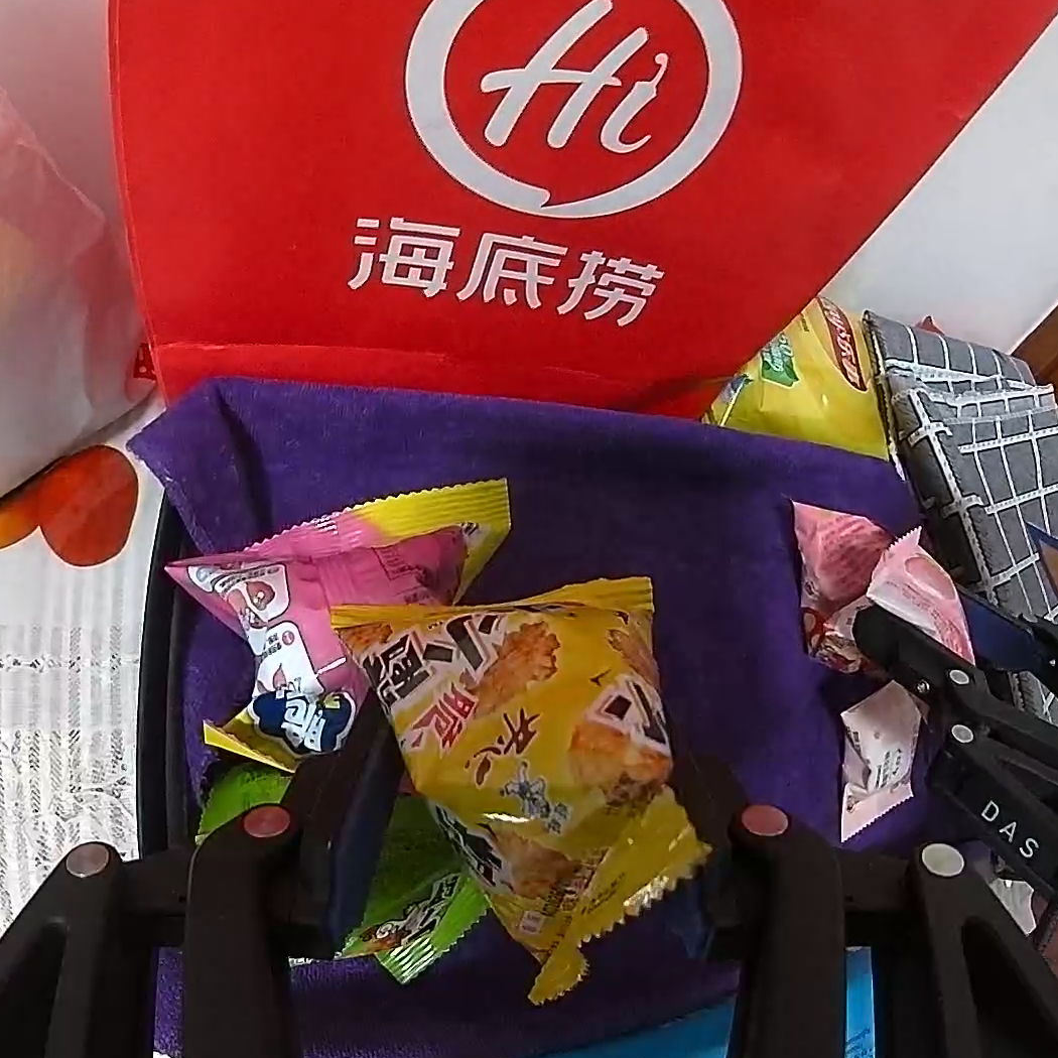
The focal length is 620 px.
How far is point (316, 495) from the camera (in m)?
0.210
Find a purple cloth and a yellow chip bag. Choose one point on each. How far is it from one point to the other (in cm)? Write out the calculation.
Purple cloth: pixel (677, 503), depth ≈ 25.7 cm
Yellow chip bag: pixel (526, 711), depth ≈ 8.9 cm
Offset across the image ≈ 8.0 cm
Depth offset = 25.7 - 8.9 = 16.8 cm
Straight-line distance = √(offset across the image² + depth offset²) = √(8.0² + 16.8²) = 18.6 cm
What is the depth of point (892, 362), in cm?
30.3
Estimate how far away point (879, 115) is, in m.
0.120
